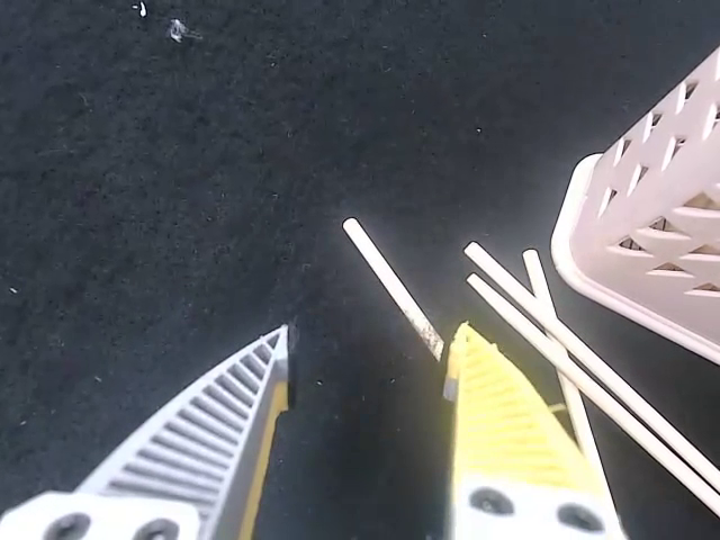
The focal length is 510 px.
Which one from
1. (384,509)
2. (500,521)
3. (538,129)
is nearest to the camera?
(500,521)

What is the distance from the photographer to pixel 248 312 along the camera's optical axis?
177 mm

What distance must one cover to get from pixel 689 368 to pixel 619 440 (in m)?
0.04

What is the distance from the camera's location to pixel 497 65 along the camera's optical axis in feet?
0.79

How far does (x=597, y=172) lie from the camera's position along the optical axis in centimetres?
20.9

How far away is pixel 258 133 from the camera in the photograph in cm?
20.2

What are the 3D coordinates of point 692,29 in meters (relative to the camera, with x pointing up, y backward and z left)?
(0.127, -0.277, -0.188)

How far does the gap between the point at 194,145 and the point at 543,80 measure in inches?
6.47

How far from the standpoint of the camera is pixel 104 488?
0.08 metres

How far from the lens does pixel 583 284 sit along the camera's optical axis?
19.5cm

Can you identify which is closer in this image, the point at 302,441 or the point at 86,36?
the point at 302,441

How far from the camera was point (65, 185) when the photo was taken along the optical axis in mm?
179

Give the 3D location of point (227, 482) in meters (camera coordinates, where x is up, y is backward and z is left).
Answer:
(-0.036, -0.085, 0.020)

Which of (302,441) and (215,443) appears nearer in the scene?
(215,443)

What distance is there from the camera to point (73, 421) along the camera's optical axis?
15.5 centimetres

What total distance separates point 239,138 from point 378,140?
0.06 m

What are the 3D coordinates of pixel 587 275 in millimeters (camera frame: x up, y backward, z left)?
(-5, -195, -91)

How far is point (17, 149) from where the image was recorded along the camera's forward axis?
180 millimetres

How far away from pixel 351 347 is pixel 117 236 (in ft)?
0.29

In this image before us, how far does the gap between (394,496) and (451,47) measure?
0.19 m

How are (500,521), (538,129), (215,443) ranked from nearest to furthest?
1. (500,521)
2. (215,443)
3. (538,129)

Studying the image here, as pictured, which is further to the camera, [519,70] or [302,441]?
[519,70]

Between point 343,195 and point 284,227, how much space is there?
0.091ft
